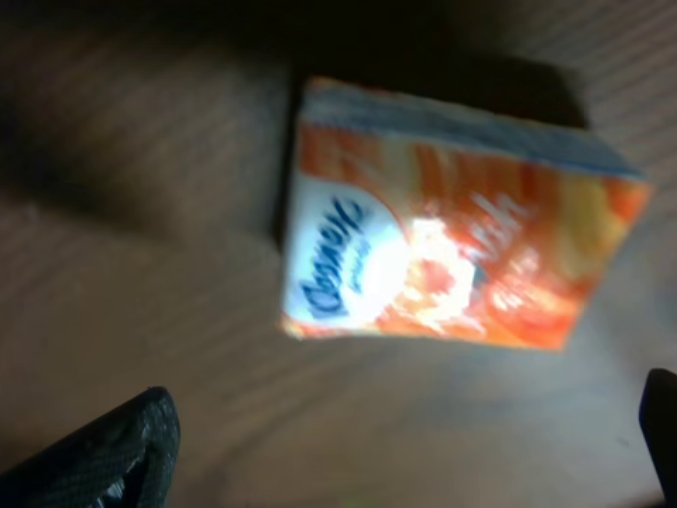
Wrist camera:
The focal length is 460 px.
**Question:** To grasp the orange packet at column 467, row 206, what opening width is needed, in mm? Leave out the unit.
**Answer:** 71

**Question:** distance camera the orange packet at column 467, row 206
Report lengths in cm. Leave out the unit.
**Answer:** 9.2

